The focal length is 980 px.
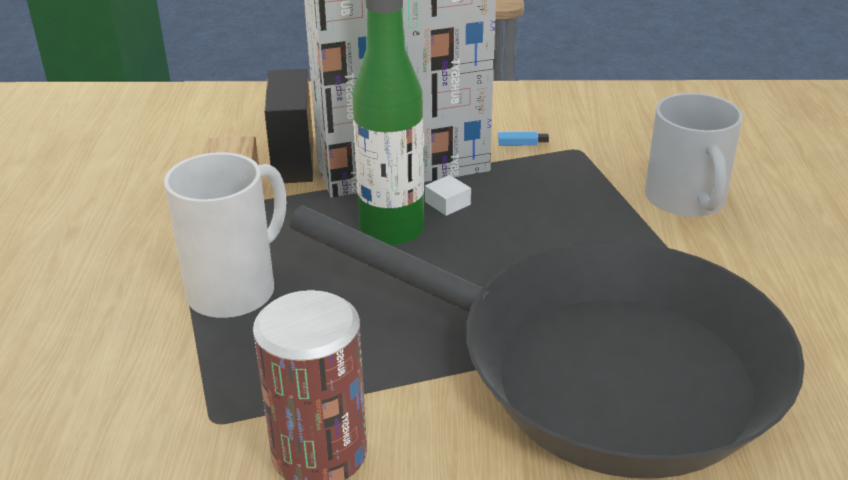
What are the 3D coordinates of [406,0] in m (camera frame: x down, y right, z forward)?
(-0.211, -0.015, 0.865)

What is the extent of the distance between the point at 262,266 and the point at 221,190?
0.07 m

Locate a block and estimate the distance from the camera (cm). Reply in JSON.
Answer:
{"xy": [447, 195], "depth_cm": 92.3}

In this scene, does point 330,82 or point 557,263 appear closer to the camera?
point 557,263

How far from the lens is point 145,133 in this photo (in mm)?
1068

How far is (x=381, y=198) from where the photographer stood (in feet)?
2.83

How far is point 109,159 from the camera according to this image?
3.355 feet

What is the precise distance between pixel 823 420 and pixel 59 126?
826mm

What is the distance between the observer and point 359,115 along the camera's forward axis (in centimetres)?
82.7

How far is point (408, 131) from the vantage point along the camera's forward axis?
829 millimetres

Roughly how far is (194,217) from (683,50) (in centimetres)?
268.5

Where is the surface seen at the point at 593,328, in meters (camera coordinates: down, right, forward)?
(0.071, 0.135, 0.784)

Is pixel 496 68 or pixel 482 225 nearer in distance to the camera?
pixel 482 225

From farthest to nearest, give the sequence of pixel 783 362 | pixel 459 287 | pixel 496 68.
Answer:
1. pixel 496 68
2. pixel 459 287
3. pixel 783 362

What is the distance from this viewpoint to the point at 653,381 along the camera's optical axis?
2.404 ft

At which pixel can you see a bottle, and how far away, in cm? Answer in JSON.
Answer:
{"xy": [388, 131], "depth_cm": 82.3}

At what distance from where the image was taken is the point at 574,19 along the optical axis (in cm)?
338.8

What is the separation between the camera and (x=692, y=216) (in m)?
0.92

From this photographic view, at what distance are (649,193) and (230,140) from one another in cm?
40.8
